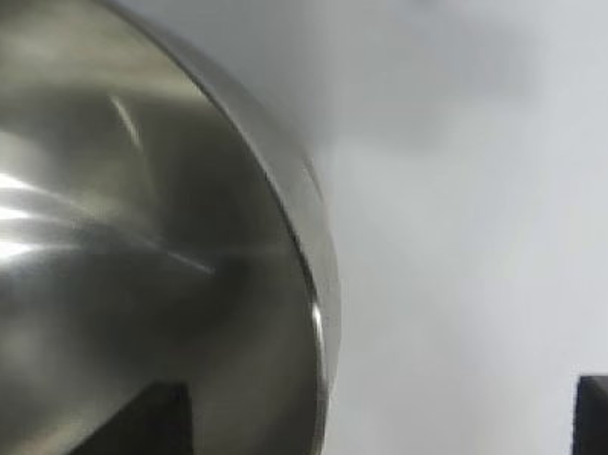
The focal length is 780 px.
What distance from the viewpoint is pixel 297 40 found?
0.278 m

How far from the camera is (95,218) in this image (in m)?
0.296

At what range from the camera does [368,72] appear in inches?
10.73

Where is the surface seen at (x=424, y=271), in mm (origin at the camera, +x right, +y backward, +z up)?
(44, -281, -16)

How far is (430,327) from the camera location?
0.284m

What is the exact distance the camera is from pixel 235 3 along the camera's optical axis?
28.1 centimetres

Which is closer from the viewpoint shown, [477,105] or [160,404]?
[160,404]

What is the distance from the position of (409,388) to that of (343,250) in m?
0.058

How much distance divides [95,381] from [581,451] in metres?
0.227

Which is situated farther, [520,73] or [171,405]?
[520,73]

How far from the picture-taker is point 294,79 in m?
0.281

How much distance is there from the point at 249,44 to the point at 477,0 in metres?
0.082

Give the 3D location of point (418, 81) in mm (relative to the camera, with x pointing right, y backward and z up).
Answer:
(39, -268, 51)

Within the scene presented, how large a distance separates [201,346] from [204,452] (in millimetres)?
39

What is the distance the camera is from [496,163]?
10.46 inches

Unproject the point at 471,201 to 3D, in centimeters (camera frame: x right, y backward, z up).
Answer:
(5.9, -27.1, 0.9)

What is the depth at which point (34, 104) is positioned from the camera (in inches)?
10.63

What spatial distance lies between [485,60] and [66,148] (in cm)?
14.8

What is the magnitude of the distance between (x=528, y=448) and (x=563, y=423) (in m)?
0.016

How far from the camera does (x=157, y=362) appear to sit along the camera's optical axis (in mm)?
303

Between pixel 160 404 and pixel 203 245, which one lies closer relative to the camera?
pixel 160 404
